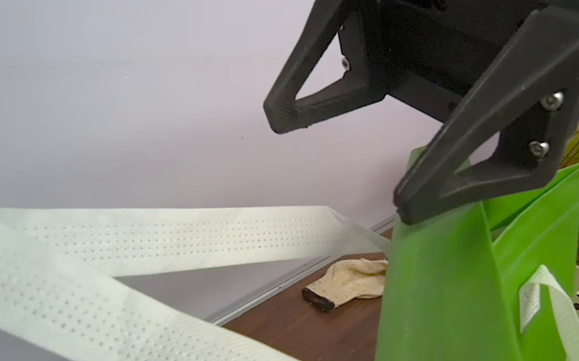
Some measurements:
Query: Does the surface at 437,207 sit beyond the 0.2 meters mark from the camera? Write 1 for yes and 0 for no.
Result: 0
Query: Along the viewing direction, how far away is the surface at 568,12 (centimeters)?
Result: I'd estimate 12.4 centimeters.
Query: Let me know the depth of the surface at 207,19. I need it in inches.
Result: Looks like 18.5 inches.
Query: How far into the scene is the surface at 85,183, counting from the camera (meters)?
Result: 0.423 meters from the camera.
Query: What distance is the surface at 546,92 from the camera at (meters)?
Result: That's 0.122 meters.
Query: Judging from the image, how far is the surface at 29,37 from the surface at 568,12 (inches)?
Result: About 15.4 inches apart.
